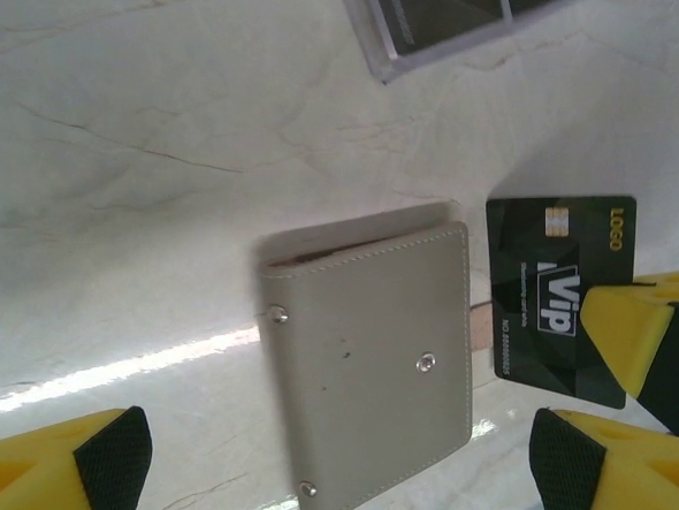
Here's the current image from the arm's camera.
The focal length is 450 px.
Q: Camera-wise, the spot at pixel (105, 52) or the spot at pixel (230, 261), which is closer?
A: the spot at pixel (105, 52) B: the spot at pixel (230, 261)
A: A
Q: Taking depth into account, what's the distance between the spot at pixel (596, 311) and the spot at pixel (54, 93)?
A: 7.5 inches B: 12.6 inches
A: A
Q: Compute the depth of the spot at pixel (170, 197) in camera coordinates.
A: 1.5 inches B: 5.4 inches C: 2.8 inches
A: B
Q: between the spot at pixel (497, 481) and the spot at pixel (294, 1) which is further from camera
A: the spot at pixel (497, 481) B: the spot at pixel (294, 1)
A: A
Q: Can you tell how far the spot at pixel (596, 311) is from the camera?
A: 4.0 inches B: 6.6 inches
A: B
